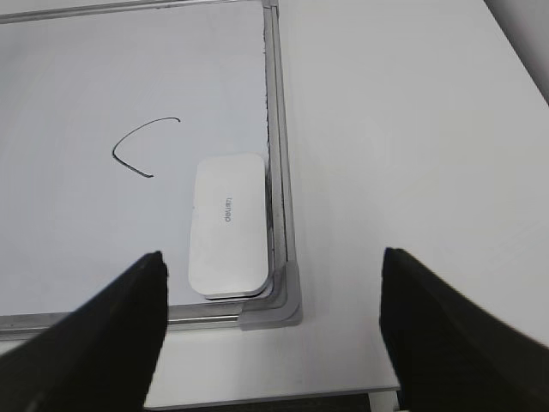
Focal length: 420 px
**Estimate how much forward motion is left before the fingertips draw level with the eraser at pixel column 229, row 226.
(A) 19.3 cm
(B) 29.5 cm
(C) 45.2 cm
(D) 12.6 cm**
(A)

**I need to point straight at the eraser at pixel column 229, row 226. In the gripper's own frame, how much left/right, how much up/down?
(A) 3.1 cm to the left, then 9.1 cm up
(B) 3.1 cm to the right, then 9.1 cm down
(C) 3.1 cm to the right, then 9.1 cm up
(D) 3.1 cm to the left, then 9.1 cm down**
(D)

